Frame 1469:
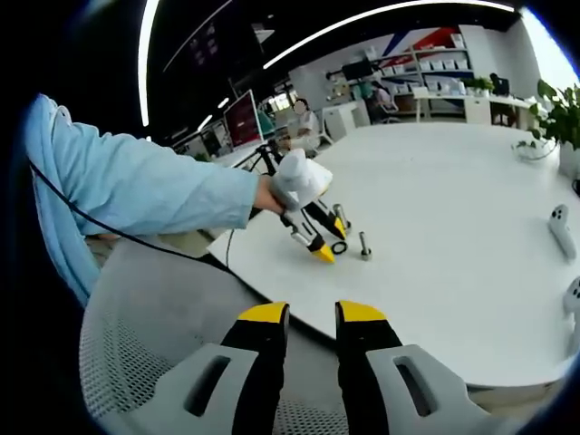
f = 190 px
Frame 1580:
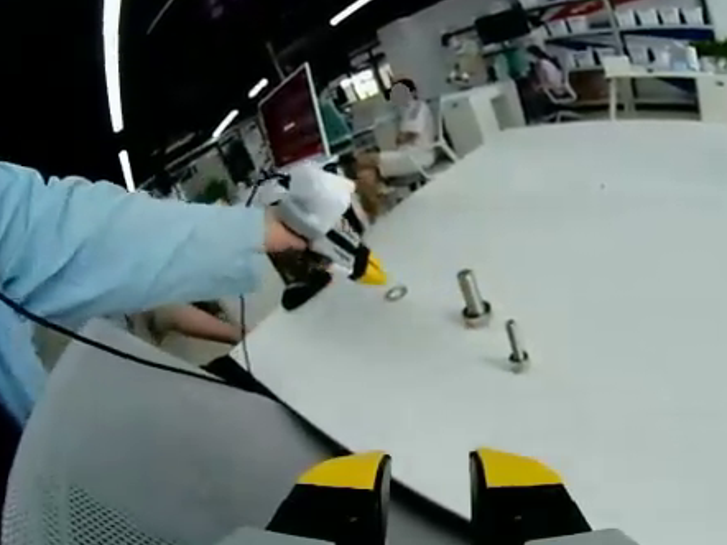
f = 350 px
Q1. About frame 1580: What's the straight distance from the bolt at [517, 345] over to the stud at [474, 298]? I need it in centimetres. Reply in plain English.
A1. Close to 8.9 centimetres.

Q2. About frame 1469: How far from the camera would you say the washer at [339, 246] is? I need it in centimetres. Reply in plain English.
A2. 37.8 centimetres.

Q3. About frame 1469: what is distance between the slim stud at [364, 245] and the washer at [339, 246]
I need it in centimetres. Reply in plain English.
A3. Close to 7.7 centimetres.

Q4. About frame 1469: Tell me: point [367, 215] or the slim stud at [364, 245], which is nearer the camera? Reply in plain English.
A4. The slim stud at [364, 245] is the nearer one.

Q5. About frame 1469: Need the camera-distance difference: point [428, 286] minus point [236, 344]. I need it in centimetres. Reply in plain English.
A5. Point [428, 286] sits 16.8 centimetres further back.

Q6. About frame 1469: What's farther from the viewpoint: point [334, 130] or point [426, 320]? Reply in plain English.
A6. Probably point [334, 130].

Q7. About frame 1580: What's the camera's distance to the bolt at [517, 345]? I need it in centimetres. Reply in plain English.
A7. 28.9 centimetres, roughly.

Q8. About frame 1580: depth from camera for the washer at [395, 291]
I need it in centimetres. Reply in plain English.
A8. Somewhere near 53.0 centimetres.

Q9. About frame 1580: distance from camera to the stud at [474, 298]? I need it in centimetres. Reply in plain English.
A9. It's 36.9 centimetres away.

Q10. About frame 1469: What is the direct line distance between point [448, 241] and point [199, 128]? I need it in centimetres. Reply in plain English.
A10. 600.2 centimetres or so.

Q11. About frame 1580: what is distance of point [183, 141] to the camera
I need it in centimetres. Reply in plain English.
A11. Depth: 490.5 centimetres.

